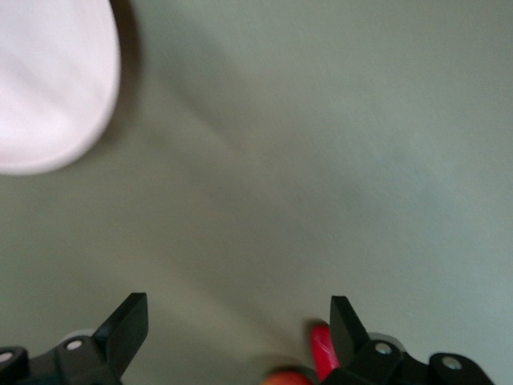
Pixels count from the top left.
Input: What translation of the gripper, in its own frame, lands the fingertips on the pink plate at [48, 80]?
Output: 14.4 cm to the left, 14.1 cm up and 7.4 cm forward
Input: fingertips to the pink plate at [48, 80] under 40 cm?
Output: yep
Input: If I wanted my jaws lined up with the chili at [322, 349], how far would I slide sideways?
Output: 7.9 cm to the right
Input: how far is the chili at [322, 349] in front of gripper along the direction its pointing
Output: 16.2 cm
